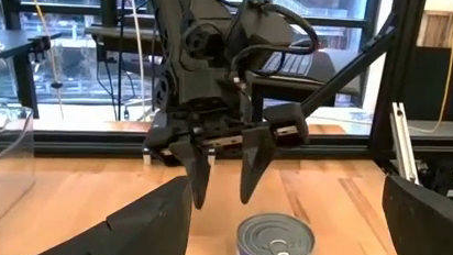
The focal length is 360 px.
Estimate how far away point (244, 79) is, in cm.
39.3
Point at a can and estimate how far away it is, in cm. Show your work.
Location: (275, 236)
Edge pixels: (236, 250), (312, 250)
Size in the image = 312 − 236 = 76 px
Physical size ≈ 8.2 cm
Depth = focal length × physical size / size in the image = 360 × 8.2 / 76 = 38.8 cm
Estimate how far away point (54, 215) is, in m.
0.45
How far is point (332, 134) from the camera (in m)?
0.76
